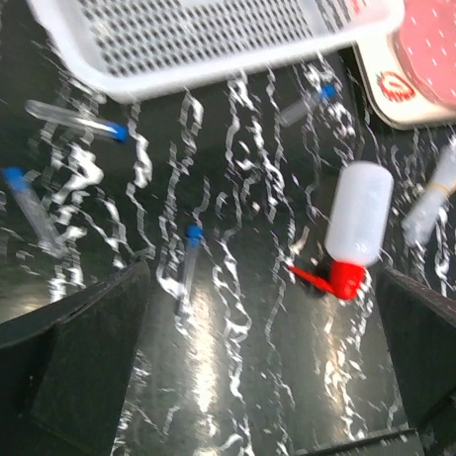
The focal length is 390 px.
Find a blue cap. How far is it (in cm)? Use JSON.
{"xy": [14, 174], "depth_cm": 33.3}
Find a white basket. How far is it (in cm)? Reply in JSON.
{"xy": [136, 40], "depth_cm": 39.6}
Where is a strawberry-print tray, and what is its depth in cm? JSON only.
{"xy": [399, 104], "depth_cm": 51.8}
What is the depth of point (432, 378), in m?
0.100
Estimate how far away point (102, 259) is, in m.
0.355
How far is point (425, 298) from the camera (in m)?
0.107
